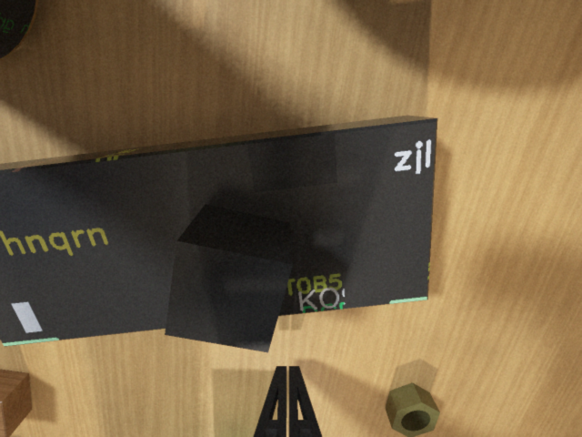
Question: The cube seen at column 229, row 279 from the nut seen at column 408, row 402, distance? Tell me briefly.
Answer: Approximately 11.5cm.

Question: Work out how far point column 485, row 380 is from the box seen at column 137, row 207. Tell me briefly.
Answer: About 16.3cm.

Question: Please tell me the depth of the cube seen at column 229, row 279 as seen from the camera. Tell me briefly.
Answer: Maybe 6.6cm.

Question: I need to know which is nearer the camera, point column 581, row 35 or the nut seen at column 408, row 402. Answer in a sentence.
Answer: Point column 581, row 35 is closer to the camera.

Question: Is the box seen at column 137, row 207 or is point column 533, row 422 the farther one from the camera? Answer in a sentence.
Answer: That's point column 533, row 422.

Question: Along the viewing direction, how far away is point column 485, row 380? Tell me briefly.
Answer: 14.1cm or so.

